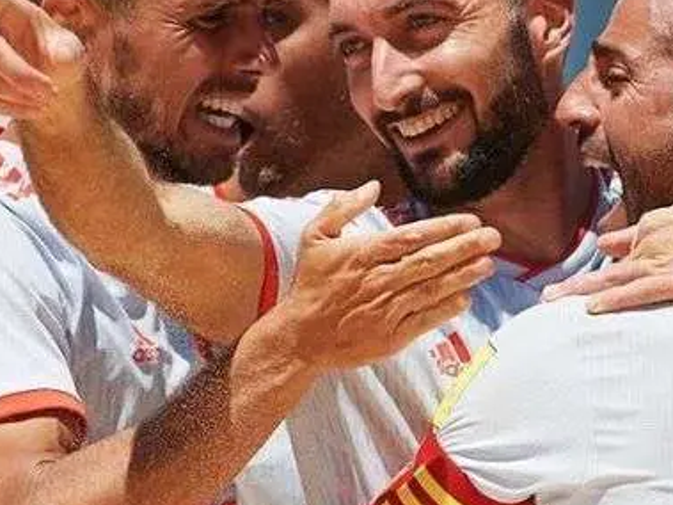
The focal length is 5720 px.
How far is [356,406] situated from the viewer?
34.9 ft

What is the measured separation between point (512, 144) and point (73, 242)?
2.28m

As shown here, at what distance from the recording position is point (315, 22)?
12.5 m

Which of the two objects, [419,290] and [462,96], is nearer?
[419,290]

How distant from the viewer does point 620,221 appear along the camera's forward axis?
10876mm

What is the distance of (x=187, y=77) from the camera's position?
1129 centimetres

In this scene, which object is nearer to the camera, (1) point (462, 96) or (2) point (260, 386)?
(2) point (260, 386)

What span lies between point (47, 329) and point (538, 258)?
5.02 ft

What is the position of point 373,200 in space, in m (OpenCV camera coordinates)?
(0.06, -0.09, 9.30)

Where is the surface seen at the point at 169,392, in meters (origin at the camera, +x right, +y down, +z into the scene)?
(-0.31, 0.26, 10.72)

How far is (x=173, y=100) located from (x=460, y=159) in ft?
1.92

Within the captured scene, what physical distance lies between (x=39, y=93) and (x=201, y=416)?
95 cm

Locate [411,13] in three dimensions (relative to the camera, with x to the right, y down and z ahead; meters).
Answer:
(0.15, -0.47, 11.34)

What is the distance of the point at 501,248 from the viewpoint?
1134cm

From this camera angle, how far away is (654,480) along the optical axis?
30.1 feet

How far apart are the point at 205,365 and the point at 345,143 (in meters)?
2.73

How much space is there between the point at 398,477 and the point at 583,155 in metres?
1.41

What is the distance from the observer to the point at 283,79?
40.7ft

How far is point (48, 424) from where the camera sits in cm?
978

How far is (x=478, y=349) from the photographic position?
424 inches
